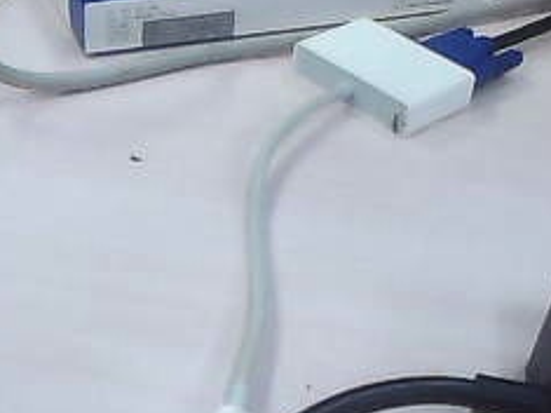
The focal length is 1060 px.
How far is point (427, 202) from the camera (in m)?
0.362
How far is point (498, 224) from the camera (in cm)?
35.6
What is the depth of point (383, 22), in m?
0.459
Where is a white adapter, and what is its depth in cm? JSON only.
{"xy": [404, 85], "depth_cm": 39.5}
